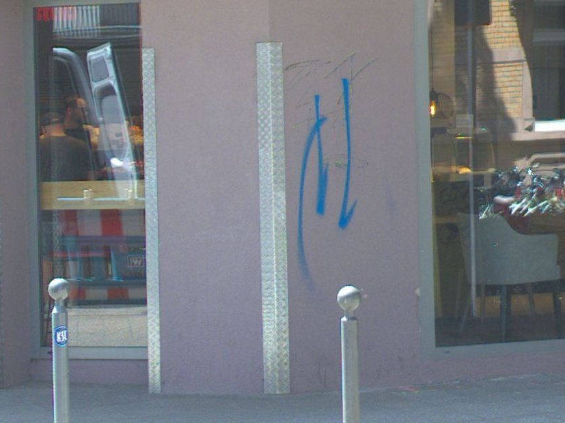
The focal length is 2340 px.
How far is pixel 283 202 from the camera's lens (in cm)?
1355

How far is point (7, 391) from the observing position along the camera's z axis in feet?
46.8

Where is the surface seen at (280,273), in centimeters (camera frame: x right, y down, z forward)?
(-1, 35, 1360)

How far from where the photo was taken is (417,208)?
13893 millimetres

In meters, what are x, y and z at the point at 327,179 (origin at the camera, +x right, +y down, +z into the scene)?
(0.26, -0.18, 13.68)

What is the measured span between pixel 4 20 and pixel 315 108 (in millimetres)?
2081

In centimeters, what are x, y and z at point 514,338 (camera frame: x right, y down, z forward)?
(165, 90, 1662)

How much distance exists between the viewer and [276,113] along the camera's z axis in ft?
44.6

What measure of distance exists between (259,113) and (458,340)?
381 cm

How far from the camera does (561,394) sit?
43.7ft

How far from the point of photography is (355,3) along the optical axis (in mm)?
13726

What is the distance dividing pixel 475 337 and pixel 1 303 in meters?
2.96

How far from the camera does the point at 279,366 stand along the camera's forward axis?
1359 centimetres

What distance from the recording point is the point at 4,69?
14213 mm

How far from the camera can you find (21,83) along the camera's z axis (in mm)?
14313

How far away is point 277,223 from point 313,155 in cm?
44
